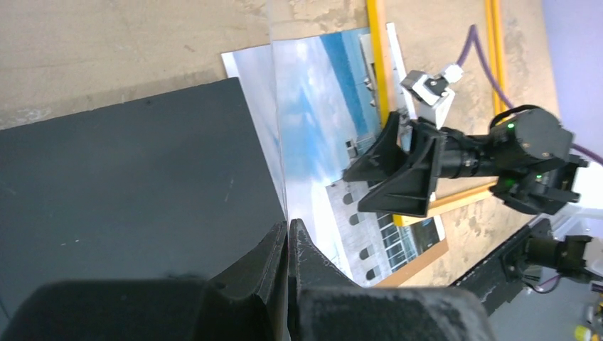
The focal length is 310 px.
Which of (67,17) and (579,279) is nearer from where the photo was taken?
(67,17)

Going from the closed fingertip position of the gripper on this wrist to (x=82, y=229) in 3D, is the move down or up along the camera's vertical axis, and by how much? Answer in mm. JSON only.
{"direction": "down", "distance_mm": 28}

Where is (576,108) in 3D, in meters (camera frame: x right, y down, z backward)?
(0.676, -0.163, -0.757)

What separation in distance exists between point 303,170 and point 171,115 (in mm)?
189

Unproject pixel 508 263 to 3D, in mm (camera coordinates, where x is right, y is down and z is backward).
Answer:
(441, 195, -659)

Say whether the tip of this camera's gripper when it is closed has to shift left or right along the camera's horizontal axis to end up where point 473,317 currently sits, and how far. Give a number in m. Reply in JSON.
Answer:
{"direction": "right", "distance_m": 0.025}

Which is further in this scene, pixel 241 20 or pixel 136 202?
pixel 241 20

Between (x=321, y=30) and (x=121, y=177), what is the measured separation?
12.96 inches

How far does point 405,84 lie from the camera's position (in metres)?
0.374

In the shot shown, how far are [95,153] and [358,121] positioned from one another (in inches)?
13.54

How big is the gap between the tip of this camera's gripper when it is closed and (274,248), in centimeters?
4.7

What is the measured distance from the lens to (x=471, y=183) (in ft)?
2.000

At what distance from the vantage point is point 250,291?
0.066 metres

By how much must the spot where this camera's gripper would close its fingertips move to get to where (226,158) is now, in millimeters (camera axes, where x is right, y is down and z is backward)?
(-82, -42, -197)

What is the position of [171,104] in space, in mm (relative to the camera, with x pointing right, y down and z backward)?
(-141, -72, -318)

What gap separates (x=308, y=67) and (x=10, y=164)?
13.43 inches

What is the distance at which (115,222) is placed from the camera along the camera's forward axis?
29.8cm

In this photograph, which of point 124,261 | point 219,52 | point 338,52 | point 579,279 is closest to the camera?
point 124,261

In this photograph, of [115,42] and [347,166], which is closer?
[115,42]

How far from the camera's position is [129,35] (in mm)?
336

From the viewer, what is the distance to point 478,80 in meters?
0.615

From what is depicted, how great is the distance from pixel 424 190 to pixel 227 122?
0.787 ft

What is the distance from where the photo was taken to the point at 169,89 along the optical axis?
0.356m

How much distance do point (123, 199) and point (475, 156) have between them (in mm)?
402

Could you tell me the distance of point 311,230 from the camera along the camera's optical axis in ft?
1.448

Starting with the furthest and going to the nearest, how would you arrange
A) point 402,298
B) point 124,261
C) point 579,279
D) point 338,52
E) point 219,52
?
point 579,279, point 338,52, point 219,52, point 124,261, point 402,298

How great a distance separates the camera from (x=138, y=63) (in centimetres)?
34.1
